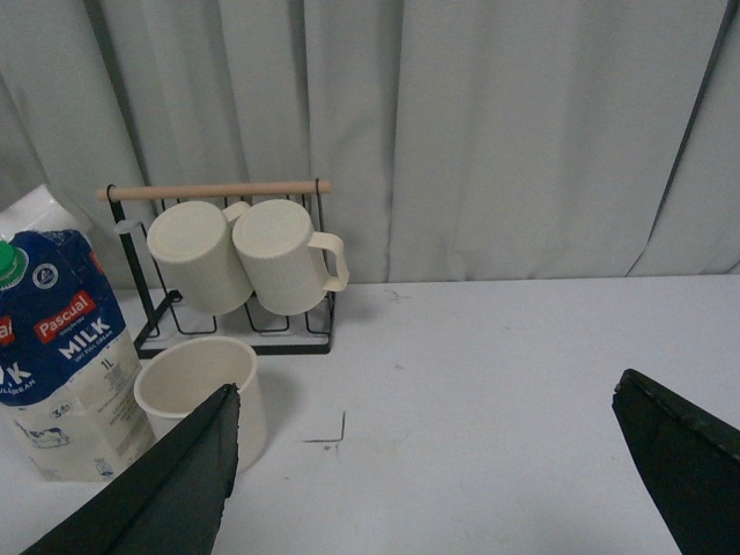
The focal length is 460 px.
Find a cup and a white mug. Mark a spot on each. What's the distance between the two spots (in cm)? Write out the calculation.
Cup: pixel (279, 245), depth ≈ 42.1 cm
White mug: pixel (189, 239), depth ≈ 42.4 cm
Gap across the image ≈ 8.4 cm
Depth gap = 42.4 - 42.1 = 0.3 cm
Straight-line distance = √(gap across the image² + depth gap²) = √(8.4² + 0.3²) = 8.4 cm
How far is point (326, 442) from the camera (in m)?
0.413
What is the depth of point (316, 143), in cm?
50.2
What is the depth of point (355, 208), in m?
0.568
